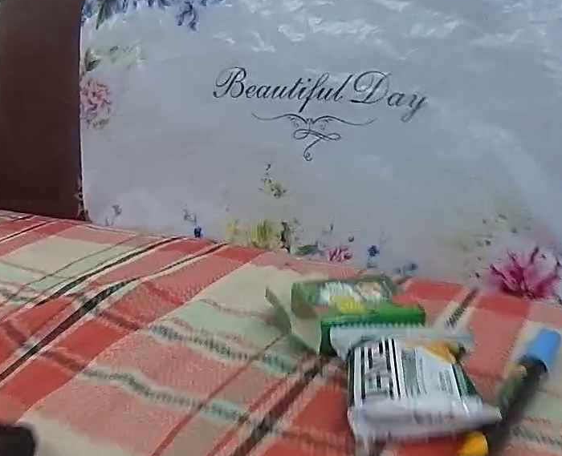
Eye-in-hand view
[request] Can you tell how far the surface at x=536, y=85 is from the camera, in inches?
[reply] About 14.8 inches.
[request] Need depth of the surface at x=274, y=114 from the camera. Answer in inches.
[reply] About 18.2 inches.
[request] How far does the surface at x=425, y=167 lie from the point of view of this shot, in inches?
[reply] About 16.6 inches.
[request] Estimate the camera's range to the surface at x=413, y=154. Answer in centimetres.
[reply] About 42.3 centimetres.
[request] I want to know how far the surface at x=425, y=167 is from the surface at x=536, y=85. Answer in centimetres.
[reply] About 9.9 centimetres.
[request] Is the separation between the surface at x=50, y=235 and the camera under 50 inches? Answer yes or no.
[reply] Yes.
